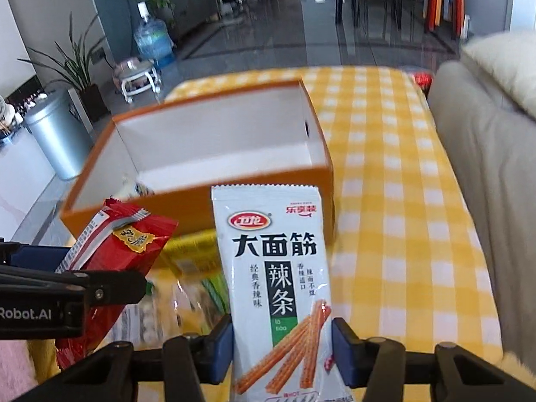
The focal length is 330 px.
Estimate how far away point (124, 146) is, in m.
0.450
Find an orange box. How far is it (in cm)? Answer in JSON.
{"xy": [257, 134], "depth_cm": 47.0}
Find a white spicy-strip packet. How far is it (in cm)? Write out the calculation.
Location: (269, 230)
Endpoints: (231, 306), (330, 296)
Size in pixels = √((330 − 231)² + (306 − 296)²) = 100 px
Actual size ≈ 4.4 cm
Depth = focal length × actual size / size in pixels = 330 × 4.4 / 100 = 14.5 cm
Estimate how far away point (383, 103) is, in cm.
55.6
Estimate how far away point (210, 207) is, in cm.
30.1
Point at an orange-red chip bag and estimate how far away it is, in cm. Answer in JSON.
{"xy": [122, 238], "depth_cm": 17.2}
